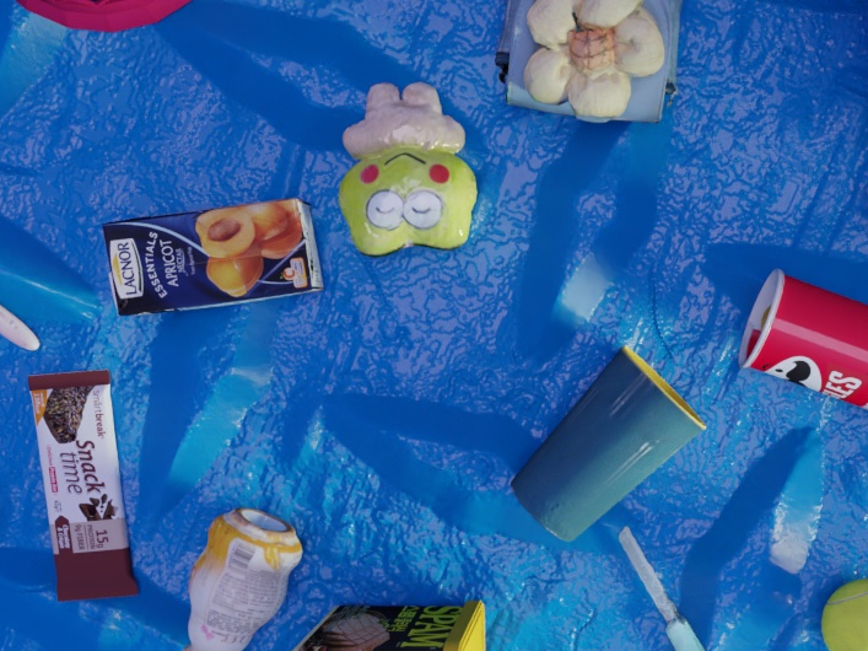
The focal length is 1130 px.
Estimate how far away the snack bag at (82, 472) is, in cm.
77.4
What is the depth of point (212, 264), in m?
0.726
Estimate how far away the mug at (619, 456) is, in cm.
75.6
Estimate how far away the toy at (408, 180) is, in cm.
74.2
